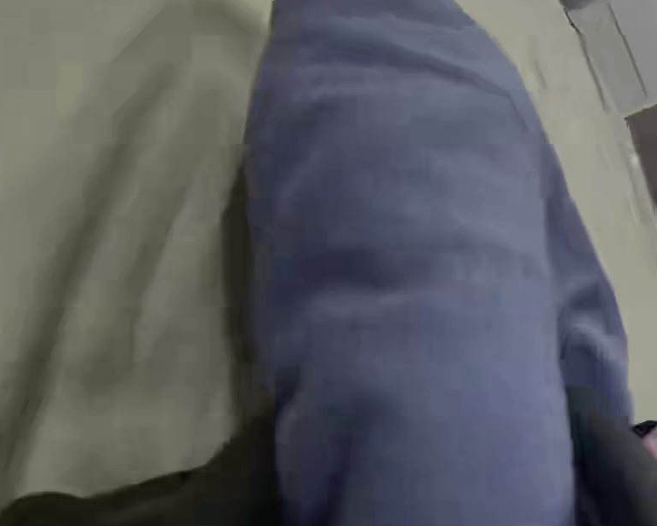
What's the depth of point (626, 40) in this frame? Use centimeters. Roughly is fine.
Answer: Close to 265 cm.
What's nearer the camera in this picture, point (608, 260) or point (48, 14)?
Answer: Point (48, 14), by the look of it.
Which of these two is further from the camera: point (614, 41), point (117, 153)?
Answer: My answer is point (614, 41).
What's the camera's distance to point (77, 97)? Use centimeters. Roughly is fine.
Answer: Around 9 cm.
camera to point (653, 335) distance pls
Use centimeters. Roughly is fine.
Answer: 56 cm.
